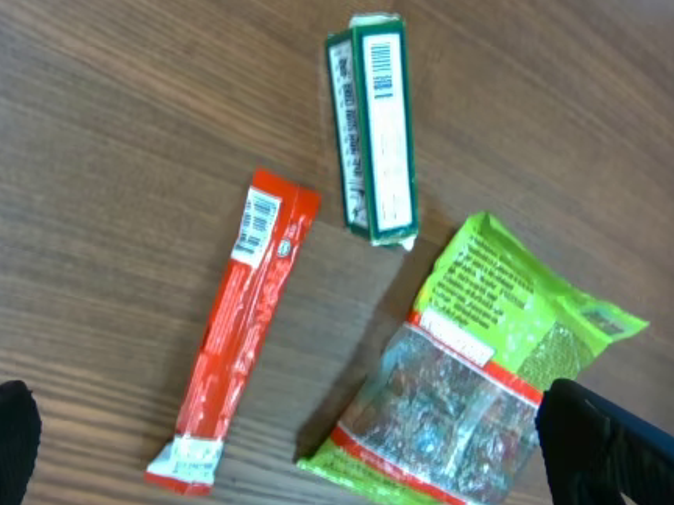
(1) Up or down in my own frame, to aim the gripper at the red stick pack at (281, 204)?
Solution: down
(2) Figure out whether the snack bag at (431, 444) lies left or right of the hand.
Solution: right
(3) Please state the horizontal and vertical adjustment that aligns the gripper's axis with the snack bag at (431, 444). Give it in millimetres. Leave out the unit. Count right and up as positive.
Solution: [75, -151]
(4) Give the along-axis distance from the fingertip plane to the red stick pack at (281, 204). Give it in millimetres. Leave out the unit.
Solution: 148
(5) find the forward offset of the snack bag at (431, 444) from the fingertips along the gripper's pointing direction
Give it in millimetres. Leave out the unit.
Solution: 122
